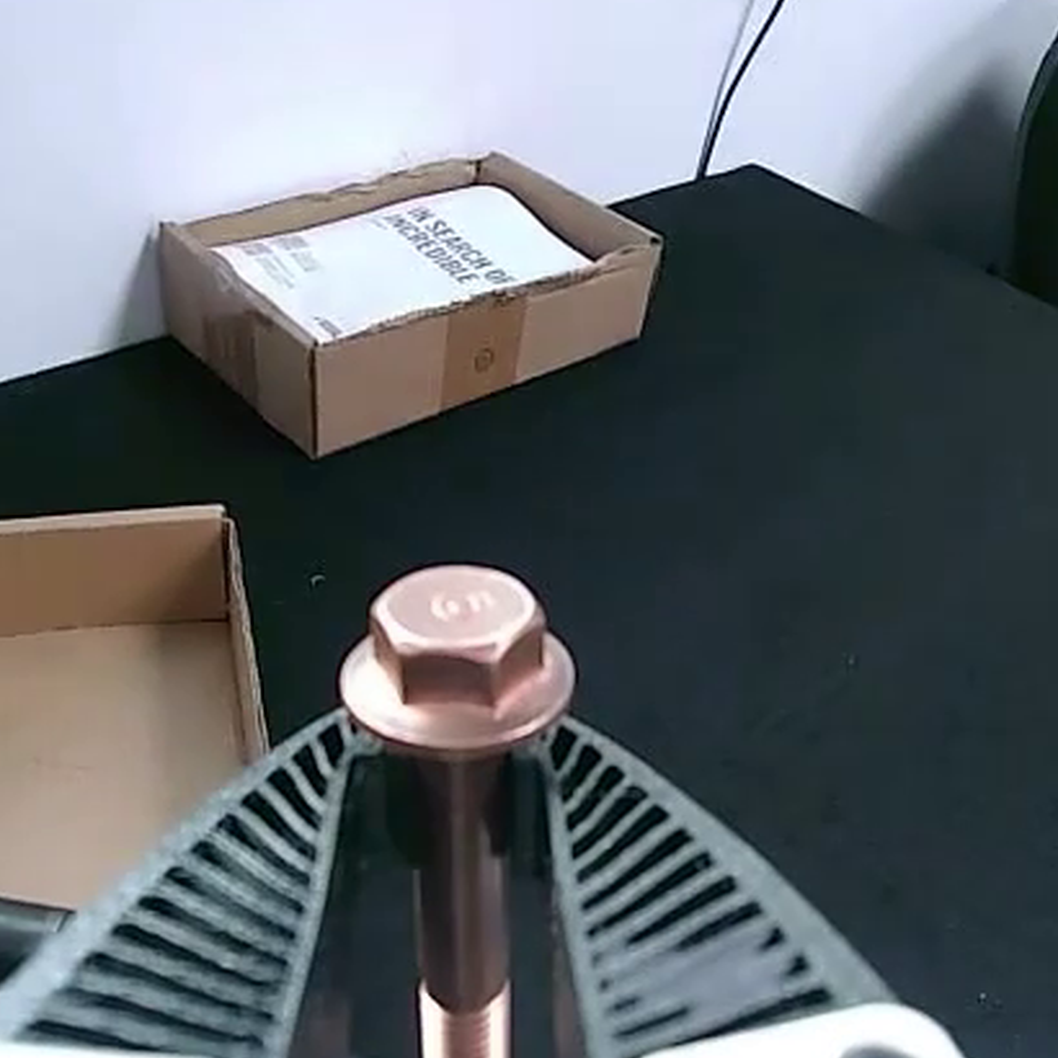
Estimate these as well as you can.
At full length, the box at <421, 365> measures close to 21.0 centimeters.
In this image, the depth of the box at <421, 365> is roughly 46.4 centimeters.
